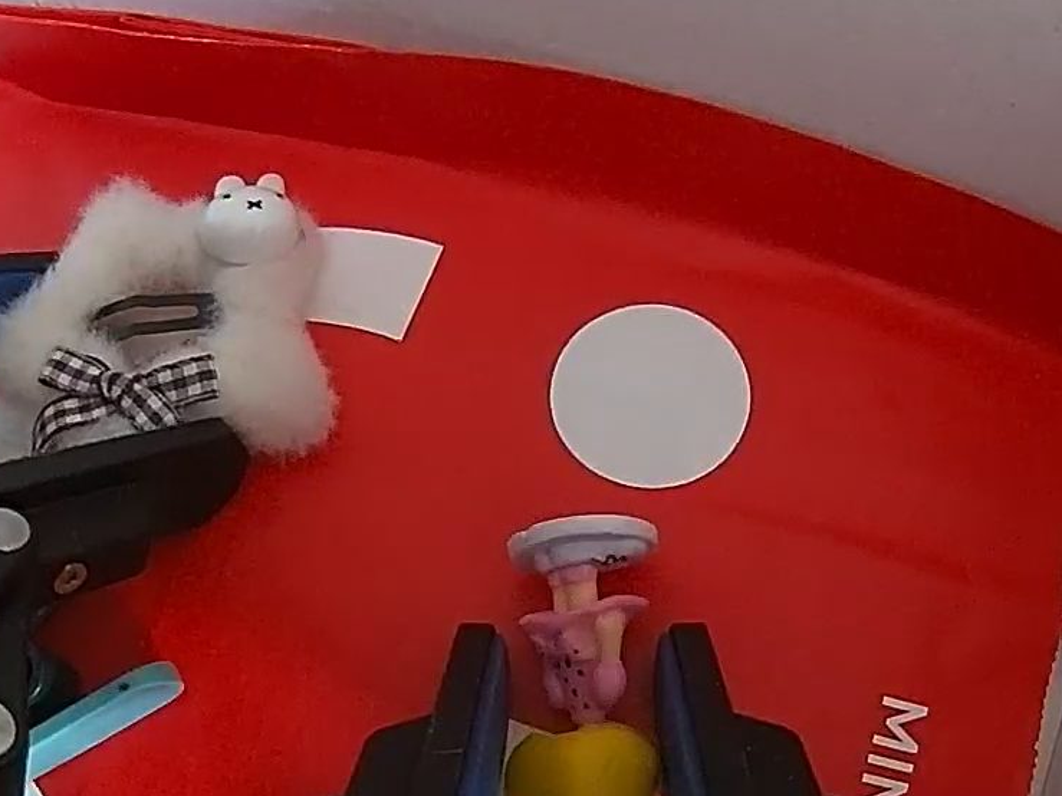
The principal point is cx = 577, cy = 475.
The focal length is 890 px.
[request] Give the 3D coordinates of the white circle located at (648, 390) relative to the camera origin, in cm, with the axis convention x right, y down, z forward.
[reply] (1.2, -0.6, 14.3)
